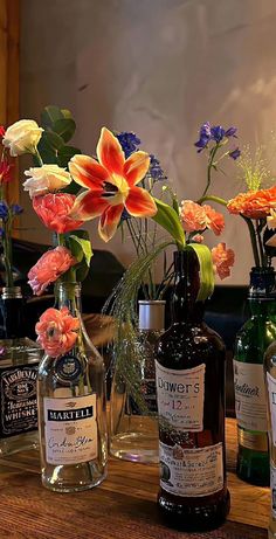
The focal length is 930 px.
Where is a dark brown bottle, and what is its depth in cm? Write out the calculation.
Pixel: (191, 409)
Edge pixels: (186, 250), (195, 529)
Size in the image = sqrt((195 - 186)^2 + (529 - 250)^2) = 279 px
True size: about 30.5 cm
Depth = focal length * true size / size in the image = 930 * 30.5 / 279 = 101.7 cm
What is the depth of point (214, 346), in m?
1.028
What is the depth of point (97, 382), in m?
1.171
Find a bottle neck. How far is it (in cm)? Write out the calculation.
Pixel: (186, 289)
Edge pixels: (186, 250), (187, 322)
Size in the image = sqrt((187 - 186)^2 + (322 - 250)^2) = 72 px
True size: about 7.9 cm
Depth = focal length * true size / size in the image = 930 * 7.9 / 72 = 102.0 cm
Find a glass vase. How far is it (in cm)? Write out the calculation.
Pixel: (73, 409)
Edge pixels: (73, 283), (73, 489)
Size in the image = 489 - 283 = 206 px
True size: about 25.4 cm
Depth = focal length * true size / size in the image = 930 * 25.4 / 206 = 114.7 cm
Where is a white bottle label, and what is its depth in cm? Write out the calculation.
Pixel: (70, 429)
Edge pixels: (68, 463), (73, 398)
Size in the image = sqrt((73 - 68)^2 + (463 - 398)^2) = 65 px
True size: about 8.0 cm
Depth = focal length * true size / size in the image = 930 * 8.0 / 65 = 114.5 cm
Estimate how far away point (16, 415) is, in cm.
126.4
